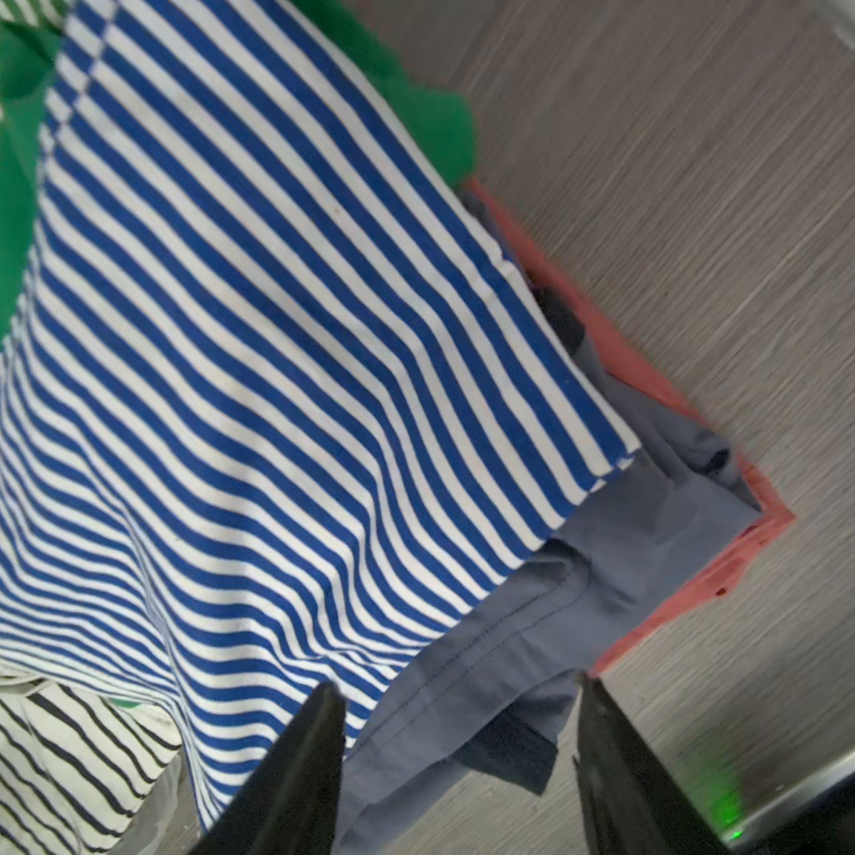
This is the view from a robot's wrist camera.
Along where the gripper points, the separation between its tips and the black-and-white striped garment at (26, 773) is 12.1 centimeters.
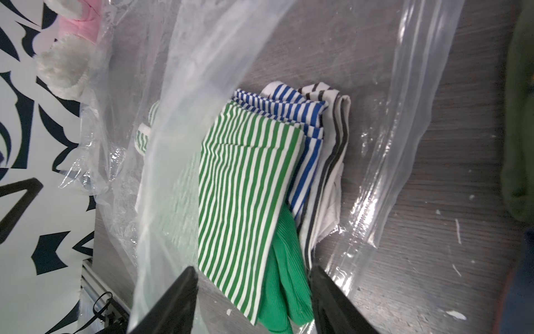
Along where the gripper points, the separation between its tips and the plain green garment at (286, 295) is 4.0 centimeters.
